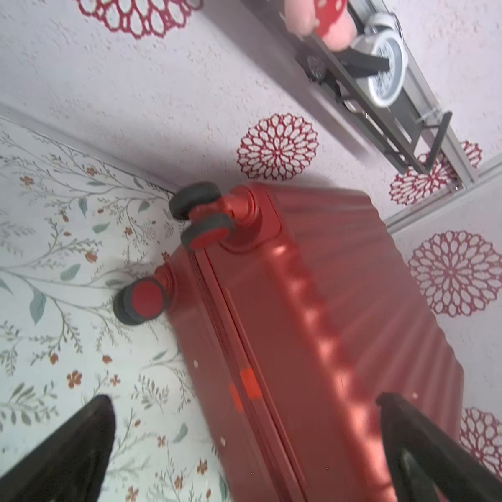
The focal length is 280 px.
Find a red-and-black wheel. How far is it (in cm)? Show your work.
Position in the image: (142, 300)
Edge pixels: (115, 314), (164, 290)
Apparent size = sqrt((164 - 115)**2 + (314 - 290)**2) = 55 px
Physical size ~ 6.8 cm
Depth = focal length * physical size / apparent size = 280 * 6.8 / 55 = 34.6 cm
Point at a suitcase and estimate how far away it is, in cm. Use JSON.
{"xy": [287, 290], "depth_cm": 26.8}
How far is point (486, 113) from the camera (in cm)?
54.8
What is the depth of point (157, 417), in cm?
35.7
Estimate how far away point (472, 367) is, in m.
0.636
